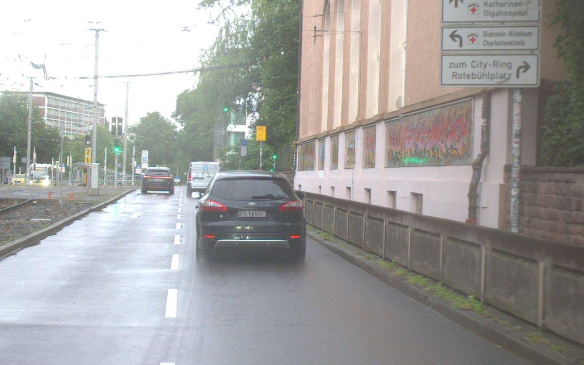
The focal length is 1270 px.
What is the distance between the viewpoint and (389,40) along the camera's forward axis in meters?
37.3

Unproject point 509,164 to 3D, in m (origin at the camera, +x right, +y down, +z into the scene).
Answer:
(3.59, -0.30, 21.05)

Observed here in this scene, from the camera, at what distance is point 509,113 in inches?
835

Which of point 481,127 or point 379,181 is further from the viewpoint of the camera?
point 379,181

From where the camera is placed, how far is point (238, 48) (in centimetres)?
7757

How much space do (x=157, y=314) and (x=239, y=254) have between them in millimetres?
6689

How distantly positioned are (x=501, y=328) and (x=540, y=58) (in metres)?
7.91

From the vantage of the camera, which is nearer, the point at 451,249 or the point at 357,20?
the point at 451,249

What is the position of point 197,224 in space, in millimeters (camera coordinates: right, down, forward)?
(-1468, 654, 19857)

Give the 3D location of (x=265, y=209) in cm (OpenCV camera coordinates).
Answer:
(-42, 42, 1970)

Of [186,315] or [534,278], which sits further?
[186,315]

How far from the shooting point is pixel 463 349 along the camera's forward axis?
1086 centimetres

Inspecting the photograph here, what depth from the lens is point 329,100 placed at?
1982 inches

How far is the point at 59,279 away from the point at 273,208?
12.6 ft

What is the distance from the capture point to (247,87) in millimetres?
72430

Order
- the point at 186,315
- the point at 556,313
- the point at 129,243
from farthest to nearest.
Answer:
the point at 129,243 → the point at 186,315 → the point at 556,313

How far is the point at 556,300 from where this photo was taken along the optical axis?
35.6 feet

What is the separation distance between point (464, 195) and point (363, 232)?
2.09m

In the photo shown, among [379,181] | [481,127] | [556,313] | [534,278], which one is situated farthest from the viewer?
[379,181]

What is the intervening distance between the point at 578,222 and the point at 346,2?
29334 mm

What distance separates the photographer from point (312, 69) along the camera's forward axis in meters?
58.1

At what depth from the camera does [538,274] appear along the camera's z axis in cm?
1139

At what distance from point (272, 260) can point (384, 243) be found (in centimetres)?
219
